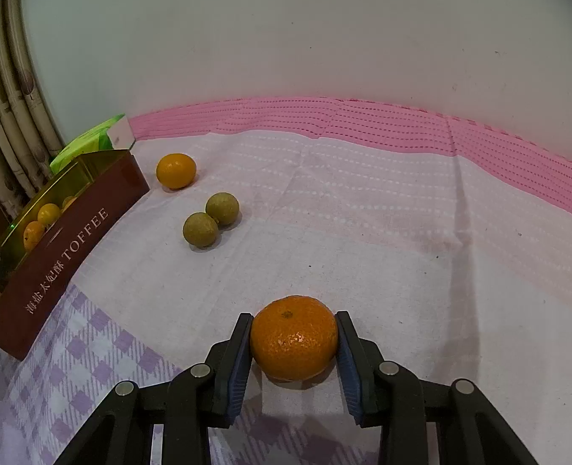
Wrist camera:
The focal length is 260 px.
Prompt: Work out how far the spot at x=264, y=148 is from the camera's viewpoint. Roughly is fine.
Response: 26 centimetres

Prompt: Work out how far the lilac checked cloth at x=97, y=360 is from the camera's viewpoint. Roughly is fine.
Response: 11 centimetres

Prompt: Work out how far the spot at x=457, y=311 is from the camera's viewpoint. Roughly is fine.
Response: 11 centimetres

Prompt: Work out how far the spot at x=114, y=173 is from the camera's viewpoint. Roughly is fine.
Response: 20 centimetres

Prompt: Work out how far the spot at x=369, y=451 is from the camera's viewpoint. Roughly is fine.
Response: 8 centimetres

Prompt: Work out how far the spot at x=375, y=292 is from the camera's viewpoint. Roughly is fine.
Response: 13 centimetres

